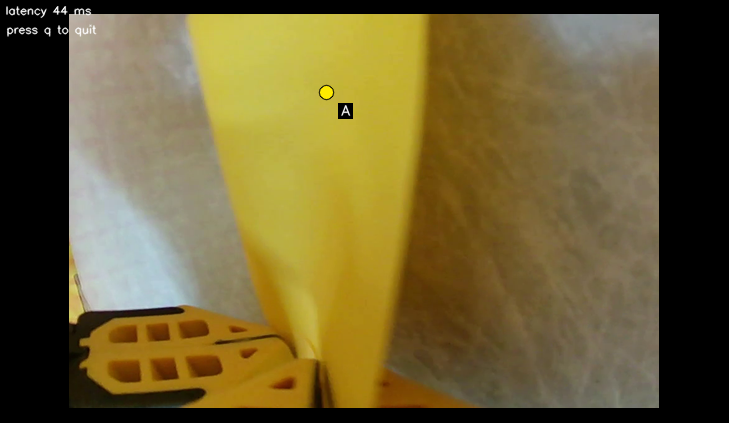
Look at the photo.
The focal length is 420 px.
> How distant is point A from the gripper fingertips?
About 6.3 cm from point A.
